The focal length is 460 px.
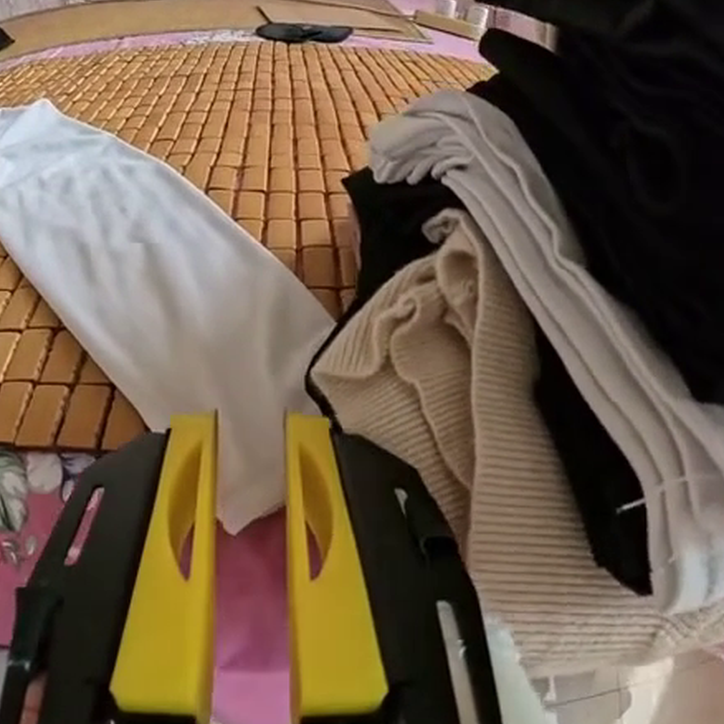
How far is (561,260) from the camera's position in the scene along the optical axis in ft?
0.506

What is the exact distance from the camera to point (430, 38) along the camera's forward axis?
1.040 meters

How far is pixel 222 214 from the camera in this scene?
0.361m

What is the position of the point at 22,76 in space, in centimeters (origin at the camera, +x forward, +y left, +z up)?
(66.7, 62.6, 60.0)

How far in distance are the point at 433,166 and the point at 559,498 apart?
17.5cm

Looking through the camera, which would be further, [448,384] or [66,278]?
[66,278]

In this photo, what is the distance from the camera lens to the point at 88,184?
36.8cm

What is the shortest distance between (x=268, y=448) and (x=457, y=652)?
179 millimetres

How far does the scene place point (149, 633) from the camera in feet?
0.184

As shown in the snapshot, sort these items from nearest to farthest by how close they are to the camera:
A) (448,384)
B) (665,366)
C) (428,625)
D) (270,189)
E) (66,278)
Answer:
1. (428,625)
2. (665,366)
3. (448,384)
4. (66,278)
5. (270,189)

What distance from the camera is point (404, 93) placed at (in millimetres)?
666

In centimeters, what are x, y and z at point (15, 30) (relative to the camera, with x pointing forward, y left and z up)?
(105.6, 106.0, 117.9)

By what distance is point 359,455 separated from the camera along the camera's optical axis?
10.1 cm

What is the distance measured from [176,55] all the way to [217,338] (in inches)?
30.94

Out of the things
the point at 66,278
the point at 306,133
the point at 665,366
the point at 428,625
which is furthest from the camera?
the point at 306,133

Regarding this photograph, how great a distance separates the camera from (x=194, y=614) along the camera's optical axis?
0.201ft

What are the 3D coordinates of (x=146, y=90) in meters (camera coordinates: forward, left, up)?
(0.598, 0.303, 0.427)

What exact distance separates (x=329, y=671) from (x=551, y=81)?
23.6cm

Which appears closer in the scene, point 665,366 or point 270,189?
point 665,366

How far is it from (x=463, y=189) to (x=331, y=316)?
0.134 metres

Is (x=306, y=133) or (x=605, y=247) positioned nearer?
(x=605, y=247)

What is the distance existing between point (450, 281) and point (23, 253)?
1.071ft

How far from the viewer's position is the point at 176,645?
0.056 meters
